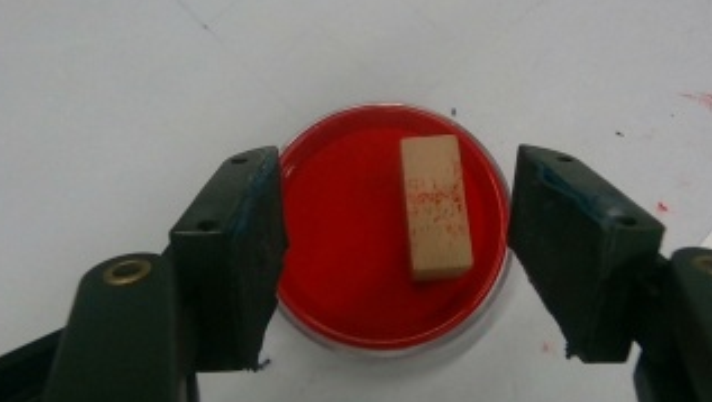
need distance point <153, 209> to point <668, 28>
[centimetres] -> 19.1
the camera and point <616, 160> less than 7.2 cm apart? (yes/no) -> no
camera to point <335, 396> distance pls
[centimetres] -> 14.6
